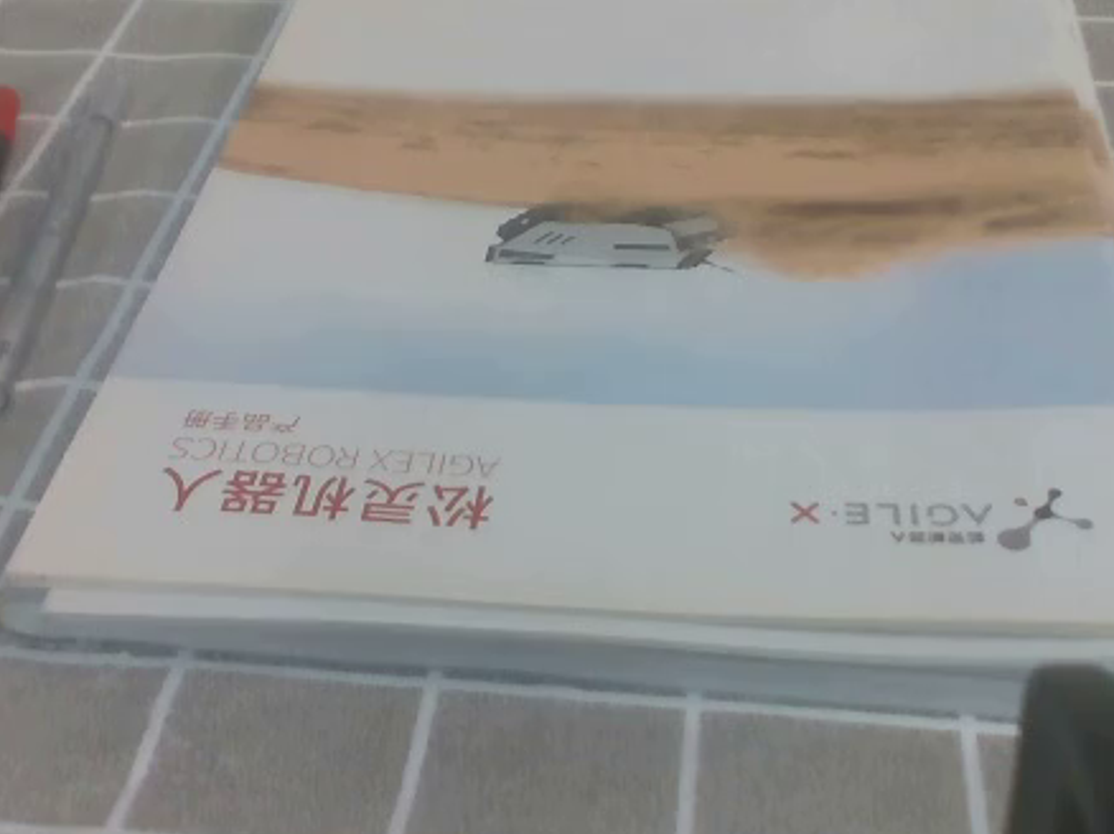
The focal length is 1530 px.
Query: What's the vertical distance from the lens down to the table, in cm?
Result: The camera is at 21.5 cm.
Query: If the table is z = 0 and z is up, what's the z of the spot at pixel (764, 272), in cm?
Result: Its height is 1.9 cm.
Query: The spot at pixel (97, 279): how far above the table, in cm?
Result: It's 0.0 cm up.
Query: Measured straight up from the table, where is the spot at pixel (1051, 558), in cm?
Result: It's 2.1 cm up.
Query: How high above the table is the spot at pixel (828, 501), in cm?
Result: It's 1.9 cm up.
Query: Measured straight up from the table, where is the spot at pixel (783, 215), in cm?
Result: Its height is 1.9 cm.
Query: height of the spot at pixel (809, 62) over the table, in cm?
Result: It's 1.9 cm up.
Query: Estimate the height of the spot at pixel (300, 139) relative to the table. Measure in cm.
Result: It's 1.8 cm up.
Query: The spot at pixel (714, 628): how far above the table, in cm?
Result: It's 1.6 cm up.
